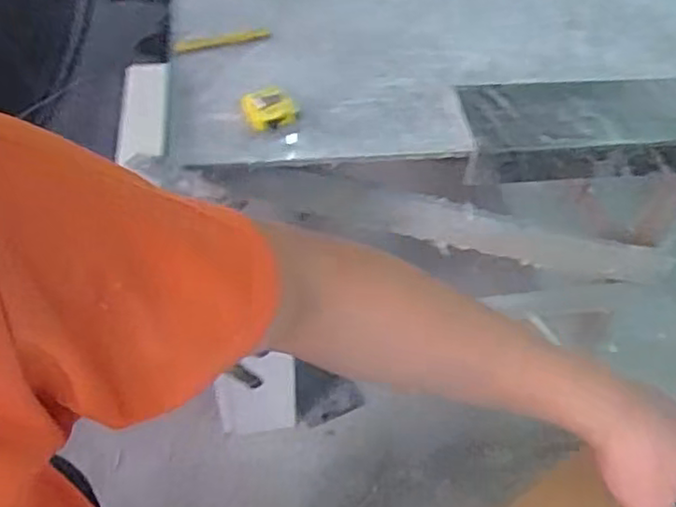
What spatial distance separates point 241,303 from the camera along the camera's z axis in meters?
0.332

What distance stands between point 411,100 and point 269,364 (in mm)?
860

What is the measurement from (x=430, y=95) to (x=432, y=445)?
0.908 metres

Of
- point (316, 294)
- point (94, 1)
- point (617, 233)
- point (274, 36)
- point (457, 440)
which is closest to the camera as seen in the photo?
point (316, 294)

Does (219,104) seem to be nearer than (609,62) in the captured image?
Yes

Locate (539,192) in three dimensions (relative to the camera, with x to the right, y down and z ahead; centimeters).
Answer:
(38.9, -11.9, 128.8)

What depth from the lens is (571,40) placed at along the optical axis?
1.035 metres

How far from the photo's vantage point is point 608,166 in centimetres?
88.5

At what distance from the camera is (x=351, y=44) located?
1004 millimetres

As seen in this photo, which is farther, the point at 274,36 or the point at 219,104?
the point at 274,36

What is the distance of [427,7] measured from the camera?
1081 millimetres

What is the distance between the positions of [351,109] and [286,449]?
93.3 centimetres

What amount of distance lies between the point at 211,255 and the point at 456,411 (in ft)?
4.393

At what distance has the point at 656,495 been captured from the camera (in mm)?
443

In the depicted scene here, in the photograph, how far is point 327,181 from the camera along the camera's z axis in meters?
1.132

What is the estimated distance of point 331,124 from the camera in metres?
0.887

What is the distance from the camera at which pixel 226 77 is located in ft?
3.092

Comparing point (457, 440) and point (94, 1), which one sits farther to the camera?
point (457, 440)

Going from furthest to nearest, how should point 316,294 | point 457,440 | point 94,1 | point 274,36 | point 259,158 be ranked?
point 457,440 → point 94,1 → point 274,36 → point 259,158 → point 316,294

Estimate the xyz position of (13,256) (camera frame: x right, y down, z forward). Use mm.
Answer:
(-100, 1, 208)

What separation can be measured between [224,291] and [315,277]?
88 mm

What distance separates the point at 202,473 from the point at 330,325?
122.4 cm

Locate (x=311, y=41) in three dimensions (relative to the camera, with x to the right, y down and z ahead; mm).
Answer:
(-39, -317, 1003)
